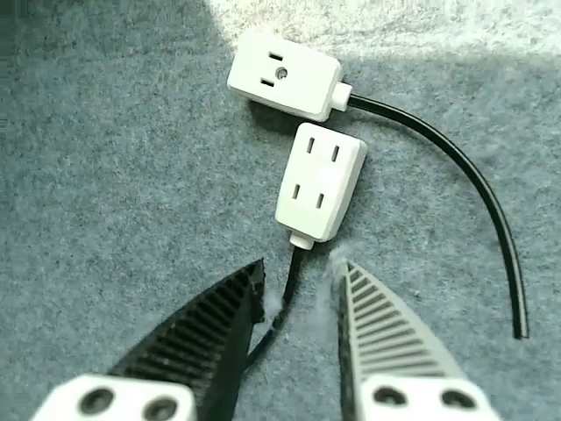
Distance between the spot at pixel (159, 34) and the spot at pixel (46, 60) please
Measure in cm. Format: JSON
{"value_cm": 8.7}
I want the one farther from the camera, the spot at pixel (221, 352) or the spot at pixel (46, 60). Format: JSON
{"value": "spot at pixel (46, 60)"}
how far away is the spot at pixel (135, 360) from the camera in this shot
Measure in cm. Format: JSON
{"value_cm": 8.4}
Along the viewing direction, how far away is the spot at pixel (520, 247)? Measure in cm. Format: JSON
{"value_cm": 16.4}
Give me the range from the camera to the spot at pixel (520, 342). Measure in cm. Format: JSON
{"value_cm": 16.6}
